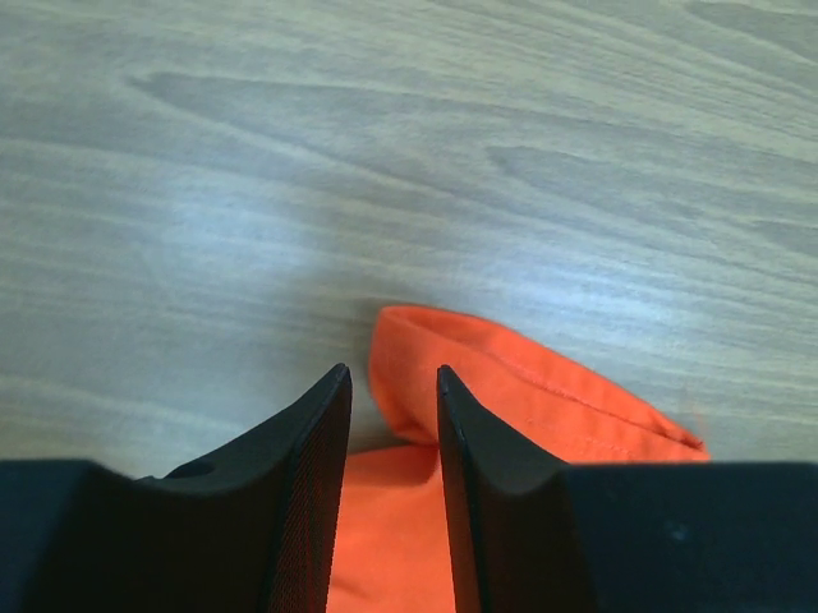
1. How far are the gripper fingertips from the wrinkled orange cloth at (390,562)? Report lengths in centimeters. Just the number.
9.7
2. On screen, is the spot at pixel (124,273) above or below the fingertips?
above
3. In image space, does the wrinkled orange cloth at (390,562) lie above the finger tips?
no
